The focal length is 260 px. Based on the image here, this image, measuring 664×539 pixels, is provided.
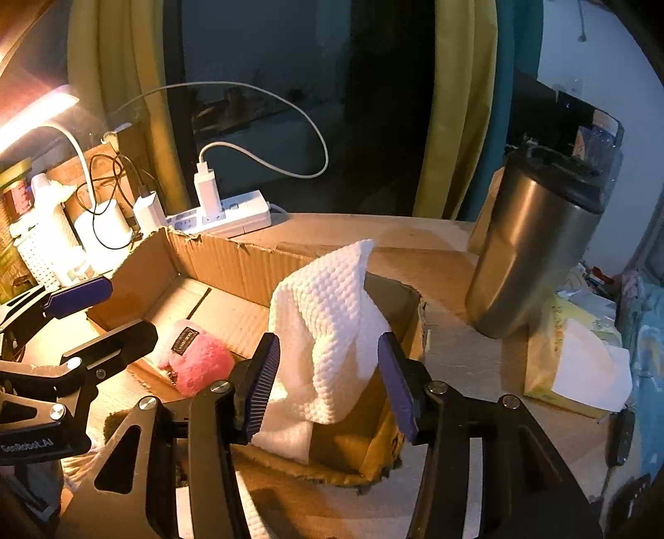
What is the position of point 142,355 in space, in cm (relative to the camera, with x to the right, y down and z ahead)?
(-9.1, 4.1, 9.6)

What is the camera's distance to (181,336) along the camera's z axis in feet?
0.573

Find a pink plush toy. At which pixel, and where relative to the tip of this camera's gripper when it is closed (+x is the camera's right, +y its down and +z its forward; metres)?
(195,361), offset (-0.097, 0.028, 0.030)

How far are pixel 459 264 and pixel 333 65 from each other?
0.614 meters

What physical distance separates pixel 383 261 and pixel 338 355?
170mm

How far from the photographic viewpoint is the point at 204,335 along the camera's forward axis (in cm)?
17.8

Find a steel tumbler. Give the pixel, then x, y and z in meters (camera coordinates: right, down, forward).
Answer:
[535, 249], at (0.142, -0.015, 0.132)

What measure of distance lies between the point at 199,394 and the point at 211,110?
0.602 m

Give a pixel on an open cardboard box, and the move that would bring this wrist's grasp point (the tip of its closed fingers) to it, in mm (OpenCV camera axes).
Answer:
(233, 257), offset (-82, -48, 77)

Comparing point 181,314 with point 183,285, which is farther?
point 183,285

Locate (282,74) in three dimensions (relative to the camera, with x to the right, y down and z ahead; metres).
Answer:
(-0.115, -0.502, 0.502)

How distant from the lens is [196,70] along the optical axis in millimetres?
401

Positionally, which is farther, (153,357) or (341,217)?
(341,217)

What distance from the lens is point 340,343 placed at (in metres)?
0.138

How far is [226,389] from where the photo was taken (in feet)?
0.241

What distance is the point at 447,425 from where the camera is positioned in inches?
2.22

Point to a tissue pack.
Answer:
[573, 373]

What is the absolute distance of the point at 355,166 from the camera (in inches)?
28.77

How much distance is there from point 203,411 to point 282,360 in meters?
0.092

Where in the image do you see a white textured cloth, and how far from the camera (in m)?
(332, 315), 0.140 m

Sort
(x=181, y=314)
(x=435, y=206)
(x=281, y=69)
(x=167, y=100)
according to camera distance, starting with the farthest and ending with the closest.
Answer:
(x=435, y=206), (x=281, y=69), (x=167, y=100), (x=181, y=314)

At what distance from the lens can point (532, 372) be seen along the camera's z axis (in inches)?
6.09
